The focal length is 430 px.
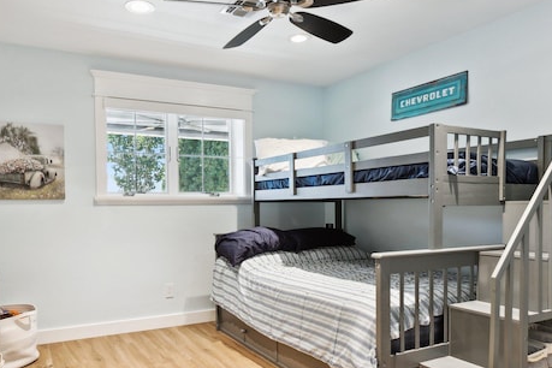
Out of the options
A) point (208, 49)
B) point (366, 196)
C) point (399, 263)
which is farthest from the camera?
point (208, 49)

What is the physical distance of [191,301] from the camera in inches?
148

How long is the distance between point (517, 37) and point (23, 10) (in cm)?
320

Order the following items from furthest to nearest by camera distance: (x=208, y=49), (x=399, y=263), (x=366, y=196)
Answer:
1. (x=208, y=49)
2. (x=366, y=196)
3. (x=399, y=263)

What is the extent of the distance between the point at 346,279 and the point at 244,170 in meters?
1.68

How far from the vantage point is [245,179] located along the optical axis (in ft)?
13.5

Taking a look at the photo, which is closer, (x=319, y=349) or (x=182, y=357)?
(x=319, y=349)

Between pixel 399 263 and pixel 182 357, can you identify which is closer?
pixel 399 263

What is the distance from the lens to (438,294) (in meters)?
2.39

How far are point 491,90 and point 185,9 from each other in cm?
216

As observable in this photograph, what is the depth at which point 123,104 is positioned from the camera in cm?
352

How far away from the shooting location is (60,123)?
3265mm

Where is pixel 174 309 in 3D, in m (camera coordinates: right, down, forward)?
(-0.90, 1.12, 3.68)

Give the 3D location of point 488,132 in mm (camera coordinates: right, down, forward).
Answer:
(1171, -279, 2502)

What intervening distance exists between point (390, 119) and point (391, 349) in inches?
91.6

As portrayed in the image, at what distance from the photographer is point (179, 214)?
3.75 metres

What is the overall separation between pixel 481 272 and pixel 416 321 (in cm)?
47

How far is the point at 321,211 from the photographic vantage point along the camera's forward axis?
4543 millimetres

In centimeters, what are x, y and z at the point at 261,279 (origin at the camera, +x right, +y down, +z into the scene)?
(-10, 66, 291)

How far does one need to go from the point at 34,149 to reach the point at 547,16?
3625 mm

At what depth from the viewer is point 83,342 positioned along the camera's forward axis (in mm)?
3181

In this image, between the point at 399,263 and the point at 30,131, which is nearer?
the point at 399,263

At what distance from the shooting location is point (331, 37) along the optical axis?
259 centimetres
